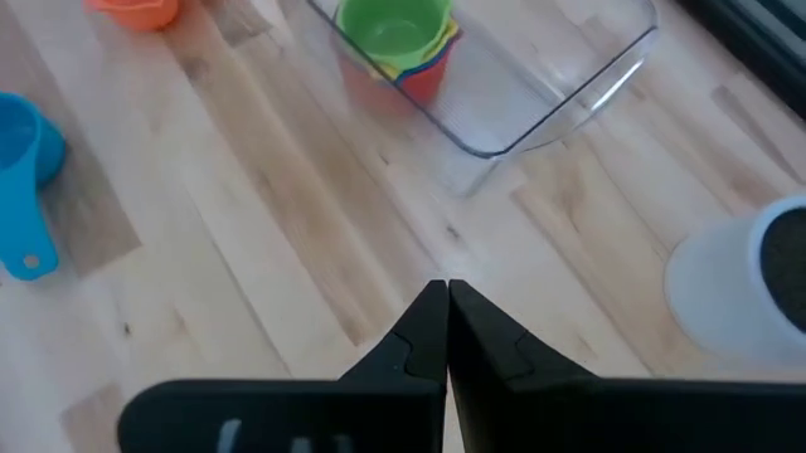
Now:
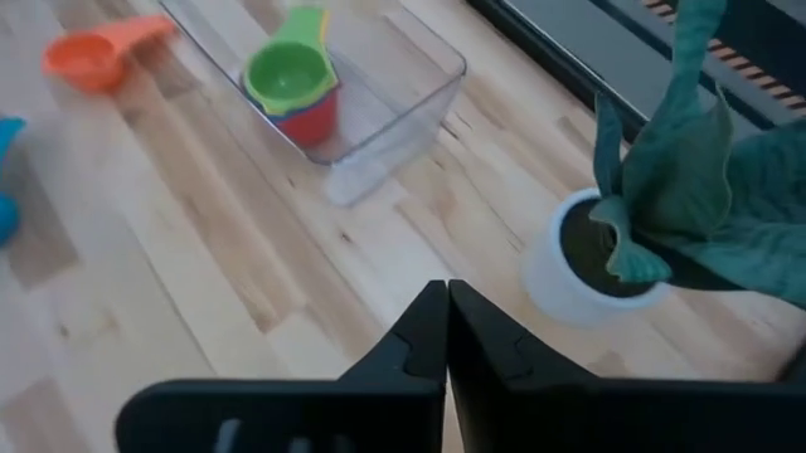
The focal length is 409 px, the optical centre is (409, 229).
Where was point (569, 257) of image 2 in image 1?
[769, 287]
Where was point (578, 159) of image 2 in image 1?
[739, 141]
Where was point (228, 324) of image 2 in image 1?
[314, 330]
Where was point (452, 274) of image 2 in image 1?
[578, 280]
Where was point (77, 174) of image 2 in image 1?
[130, 136]
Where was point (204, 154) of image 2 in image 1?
[277, 116]
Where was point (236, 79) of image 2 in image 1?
[312, 21]
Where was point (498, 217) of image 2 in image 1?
[636, 212]
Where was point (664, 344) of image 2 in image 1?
out of view
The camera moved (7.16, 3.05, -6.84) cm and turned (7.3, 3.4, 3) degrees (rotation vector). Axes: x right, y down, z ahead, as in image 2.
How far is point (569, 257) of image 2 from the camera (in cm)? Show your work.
Match in image 1: (769, 287)
Lens distortion: small
With the camera's turn undone = (769, 287) rotated by (-7.3, -3.4, -3) degrees = (739, 319)
Shift in x = 739 - 569 = 170 px
Pixels from centre = 739 - 409 = 330 px
Depth = (focal length * move right - pixels from centre * move ahead) / shift = (409 * 7.16 - 330 * (-6.84)) / 170 = (2928.44 - (-2257.2)) / 170 = 5185.64 / 170 = 30.5 cm
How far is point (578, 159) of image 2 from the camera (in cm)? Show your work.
Match in image 1: (739, 141)
Lens distortion: small
With the camera's turn undone = (739, 141) rotated by (-7.3, -3.4, -3) degrees = (691, 182)
Shift in x = 691 - 578 = 113 px
Pixels from centre = 691 - 409 = 282 px
Depth = (focal length * move right - pixels from centre * move ahead) / shift = (409 * 7.16 - 282 * (-6.84)) / 113 = (2928.44 - (-1928.88)) / 113 = 4857.32 / 113 = 43.0 cm
